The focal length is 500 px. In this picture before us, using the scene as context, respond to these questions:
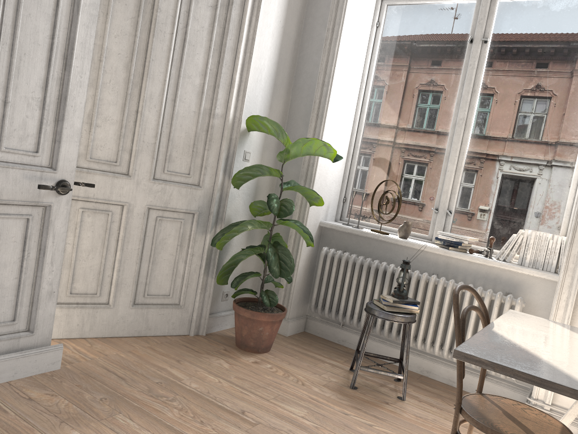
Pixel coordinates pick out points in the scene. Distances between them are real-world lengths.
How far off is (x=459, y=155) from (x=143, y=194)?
2324 mm

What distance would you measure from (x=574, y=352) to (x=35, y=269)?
8.18ft

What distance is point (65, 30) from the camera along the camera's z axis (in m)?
2.45

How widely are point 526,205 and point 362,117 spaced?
1485 mm

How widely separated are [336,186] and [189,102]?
58.2 inches

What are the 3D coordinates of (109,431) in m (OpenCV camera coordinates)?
(-0.80, 0.93, 2.22)

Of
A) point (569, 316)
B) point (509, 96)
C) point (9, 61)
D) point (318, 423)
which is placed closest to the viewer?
point (9, 61)

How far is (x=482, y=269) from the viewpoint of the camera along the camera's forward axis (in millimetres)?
3481

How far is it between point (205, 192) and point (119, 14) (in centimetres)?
123

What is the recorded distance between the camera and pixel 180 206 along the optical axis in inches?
134

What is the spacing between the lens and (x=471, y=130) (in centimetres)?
378

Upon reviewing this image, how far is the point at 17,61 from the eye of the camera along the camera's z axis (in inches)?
90.4

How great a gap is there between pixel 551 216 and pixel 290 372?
2084 mm

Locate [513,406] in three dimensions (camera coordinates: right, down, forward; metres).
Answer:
(0.97, 0.80, 2.16)

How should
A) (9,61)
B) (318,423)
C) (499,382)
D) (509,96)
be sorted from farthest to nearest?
(509,96) > (499,382) > (318,423) > (9,61)

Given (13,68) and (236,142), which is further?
(236,142)

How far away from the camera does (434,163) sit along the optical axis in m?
3.92

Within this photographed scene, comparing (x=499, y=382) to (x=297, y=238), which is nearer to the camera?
(x=499, y=382)

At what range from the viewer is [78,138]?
8.55ft

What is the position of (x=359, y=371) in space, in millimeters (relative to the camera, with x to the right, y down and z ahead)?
(493, 1052, 3510)

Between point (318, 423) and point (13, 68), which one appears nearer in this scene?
point (13, 68)

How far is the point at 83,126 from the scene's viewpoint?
301cm

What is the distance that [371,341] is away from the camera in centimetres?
389
